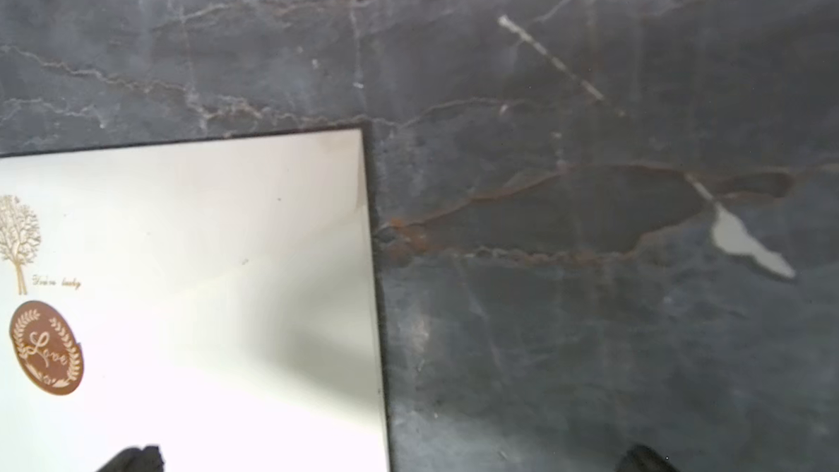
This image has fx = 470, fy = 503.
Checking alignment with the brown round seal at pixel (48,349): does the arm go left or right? Left
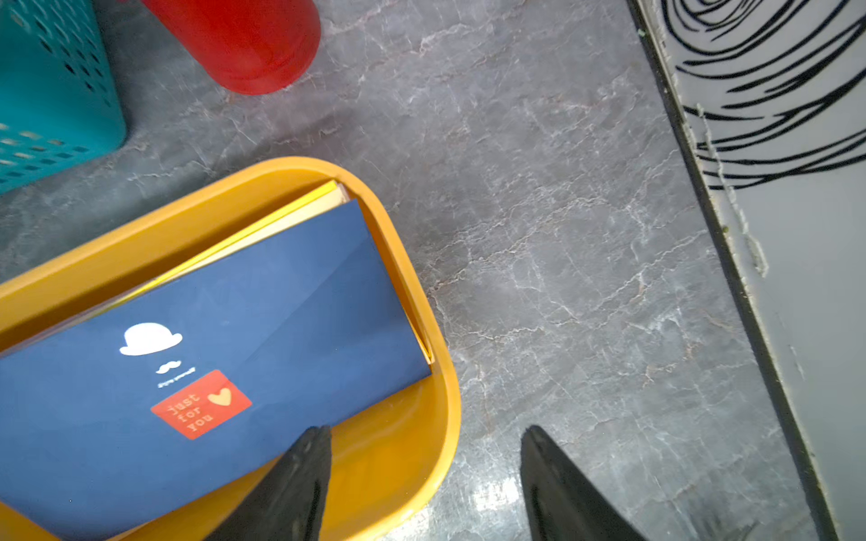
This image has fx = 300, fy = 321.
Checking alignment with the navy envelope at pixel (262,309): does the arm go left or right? Left
